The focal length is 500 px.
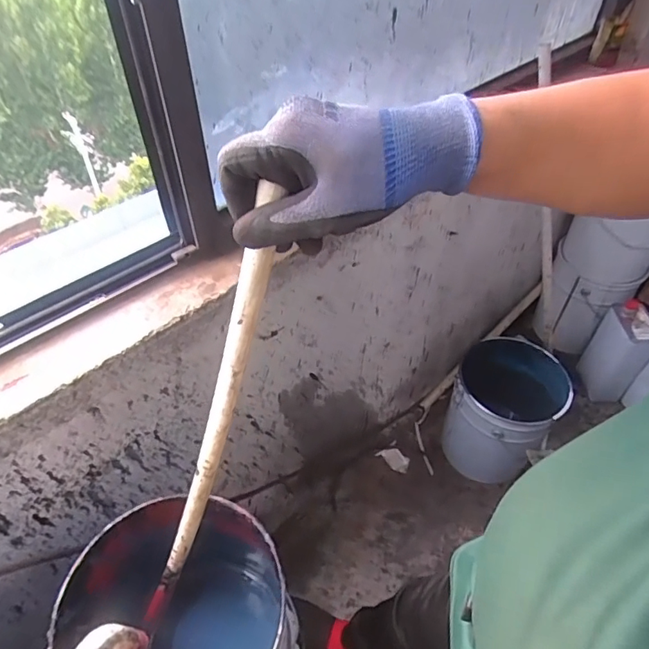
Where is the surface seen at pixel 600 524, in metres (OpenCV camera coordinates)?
(0.161, 0.117, 0.291)

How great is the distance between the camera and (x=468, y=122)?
11.86 inches

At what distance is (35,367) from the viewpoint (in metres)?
0.65

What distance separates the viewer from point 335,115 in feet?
0.95

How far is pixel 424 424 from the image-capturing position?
5.357ft

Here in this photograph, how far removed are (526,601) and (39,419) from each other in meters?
0.58

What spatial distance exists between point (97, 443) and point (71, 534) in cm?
18.9

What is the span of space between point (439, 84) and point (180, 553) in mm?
981

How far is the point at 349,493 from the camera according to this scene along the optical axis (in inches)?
58.50

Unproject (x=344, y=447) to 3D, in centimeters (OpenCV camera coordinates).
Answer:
(5.7, 36.1, 145.6)

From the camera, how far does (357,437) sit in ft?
4.89

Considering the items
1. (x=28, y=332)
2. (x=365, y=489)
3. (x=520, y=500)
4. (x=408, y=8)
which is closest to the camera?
(x=520, y=500)

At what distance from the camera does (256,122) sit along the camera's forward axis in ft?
2.56

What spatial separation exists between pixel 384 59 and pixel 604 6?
815 millimetres

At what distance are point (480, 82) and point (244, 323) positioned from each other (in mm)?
1069

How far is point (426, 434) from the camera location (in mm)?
1617

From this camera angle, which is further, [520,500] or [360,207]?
[520,500]

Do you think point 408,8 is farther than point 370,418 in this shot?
No

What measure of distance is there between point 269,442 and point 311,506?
1.323 ft

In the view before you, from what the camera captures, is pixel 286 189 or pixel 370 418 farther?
pixel 370 418

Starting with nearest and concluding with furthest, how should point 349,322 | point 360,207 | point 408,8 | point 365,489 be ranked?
point 360,207
point 408,8
point 349,322
point 365,489

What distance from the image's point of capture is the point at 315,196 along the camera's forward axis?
0.29 metres

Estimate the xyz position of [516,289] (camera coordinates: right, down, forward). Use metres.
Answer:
(0.679, -0.123, 1.752)
